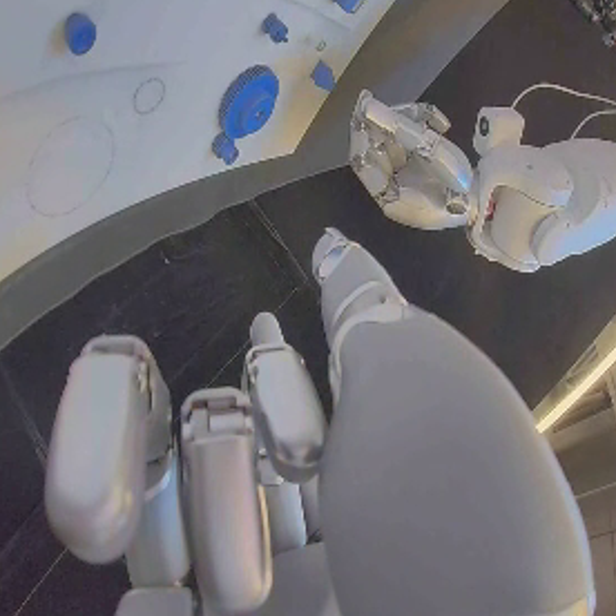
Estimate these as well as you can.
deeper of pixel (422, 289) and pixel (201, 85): pixel (422, 289)
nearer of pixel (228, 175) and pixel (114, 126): pixel (114, 126)
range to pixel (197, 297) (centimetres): 87
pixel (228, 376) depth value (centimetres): 83
